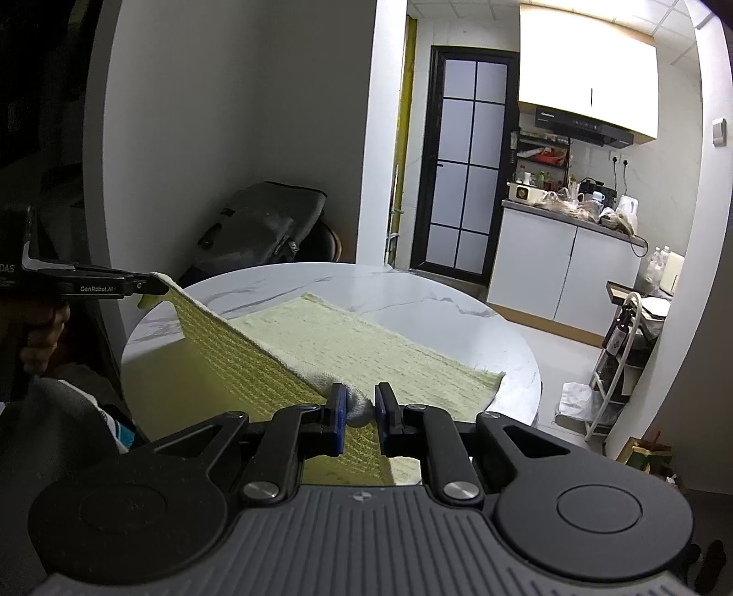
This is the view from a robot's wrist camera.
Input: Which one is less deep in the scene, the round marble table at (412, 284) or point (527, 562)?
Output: Point (527, 562)
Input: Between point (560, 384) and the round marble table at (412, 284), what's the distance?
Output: 4.5 feet
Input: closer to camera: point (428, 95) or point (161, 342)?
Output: Point (161, 342)
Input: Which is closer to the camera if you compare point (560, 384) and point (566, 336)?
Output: Point (560, 384)
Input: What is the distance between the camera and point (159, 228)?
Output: 3.0 feet
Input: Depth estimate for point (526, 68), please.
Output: 5.2 feet
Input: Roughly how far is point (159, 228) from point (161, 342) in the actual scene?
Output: 2.3 feet
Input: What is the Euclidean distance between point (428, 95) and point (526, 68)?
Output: 2.9 feet
